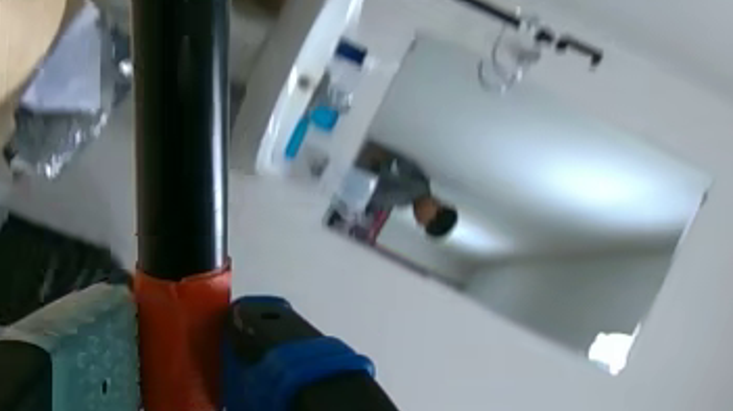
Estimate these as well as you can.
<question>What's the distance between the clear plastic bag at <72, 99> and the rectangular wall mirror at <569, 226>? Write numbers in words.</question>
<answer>one hundred thirty-five centimetres</answer>
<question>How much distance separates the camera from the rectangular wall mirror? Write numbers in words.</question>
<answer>two hundred twenty-four centimetres</answer>
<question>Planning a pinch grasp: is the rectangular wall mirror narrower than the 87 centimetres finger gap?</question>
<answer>yes</answer>
